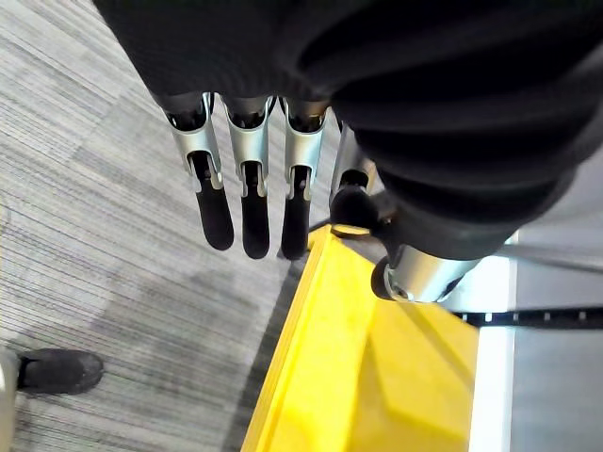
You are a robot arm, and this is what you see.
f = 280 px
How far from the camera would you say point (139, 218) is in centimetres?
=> Looks like 55.1 centimetres.
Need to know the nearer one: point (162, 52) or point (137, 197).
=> The nearer one is point (162, 52).
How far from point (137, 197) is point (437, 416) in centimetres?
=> I get 70.6 centimetres.
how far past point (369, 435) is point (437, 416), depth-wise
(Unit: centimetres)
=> About 7.8 centimetres further away.
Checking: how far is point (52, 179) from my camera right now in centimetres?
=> Roughly 50.1 centimetres from the viewpoint.
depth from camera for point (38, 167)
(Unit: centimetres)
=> That's 49.5 centimetres.
